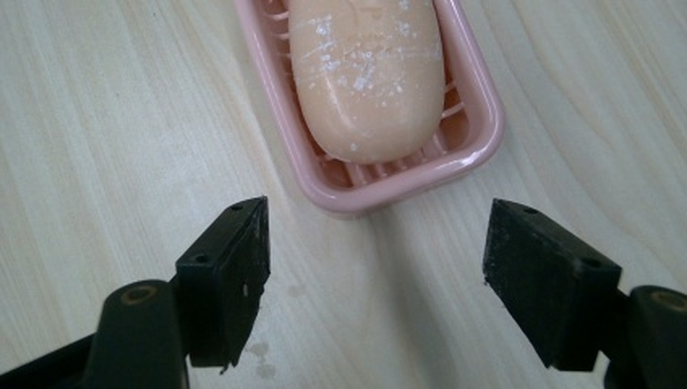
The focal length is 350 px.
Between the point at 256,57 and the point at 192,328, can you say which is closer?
the point at 192,328

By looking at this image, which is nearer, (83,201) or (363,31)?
(363,31)

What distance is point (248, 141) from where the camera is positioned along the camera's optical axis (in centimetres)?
17.2

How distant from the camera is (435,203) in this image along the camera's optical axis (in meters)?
0.17

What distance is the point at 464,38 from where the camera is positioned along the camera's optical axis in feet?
0.45

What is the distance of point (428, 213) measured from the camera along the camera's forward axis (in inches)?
6.47

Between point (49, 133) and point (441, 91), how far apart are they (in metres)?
0.19

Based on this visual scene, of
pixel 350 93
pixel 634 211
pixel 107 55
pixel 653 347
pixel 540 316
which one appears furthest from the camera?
pixel 107 55

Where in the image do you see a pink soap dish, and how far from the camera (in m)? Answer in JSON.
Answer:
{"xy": [477, 122], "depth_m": 0.139}

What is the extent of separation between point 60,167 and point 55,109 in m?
0.03

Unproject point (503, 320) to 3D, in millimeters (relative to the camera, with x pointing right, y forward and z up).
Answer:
(72, 158, -57)

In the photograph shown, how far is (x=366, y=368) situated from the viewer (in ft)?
0.52

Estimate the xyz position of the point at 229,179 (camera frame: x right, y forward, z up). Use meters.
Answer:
(-0.055, 0.171, 0.007)

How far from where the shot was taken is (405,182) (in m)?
0.13

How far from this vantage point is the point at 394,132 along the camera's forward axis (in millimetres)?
128

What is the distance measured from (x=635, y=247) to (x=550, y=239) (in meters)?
0.13

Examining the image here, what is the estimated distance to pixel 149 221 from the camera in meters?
0.17

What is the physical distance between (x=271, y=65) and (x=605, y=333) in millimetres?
133
